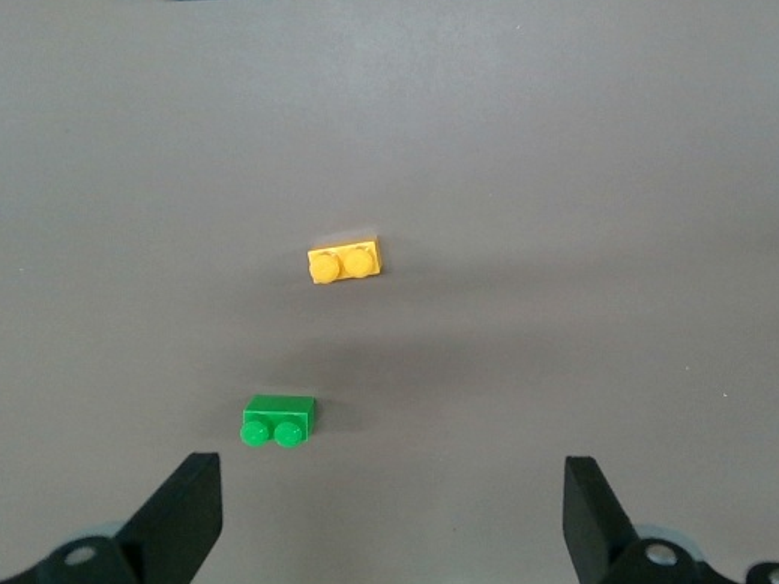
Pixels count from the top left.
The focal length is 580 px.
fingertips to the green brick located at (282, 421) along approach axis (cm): 38.4
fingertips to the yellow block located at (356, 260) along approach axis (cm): 36.9
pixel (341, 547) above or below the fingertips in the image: below
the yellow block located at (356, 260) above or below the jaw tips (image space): above
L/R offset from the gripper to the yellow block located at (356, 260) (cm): 5.9 to the left
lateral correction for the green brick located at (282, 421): left
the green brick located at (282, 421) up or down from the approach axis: down
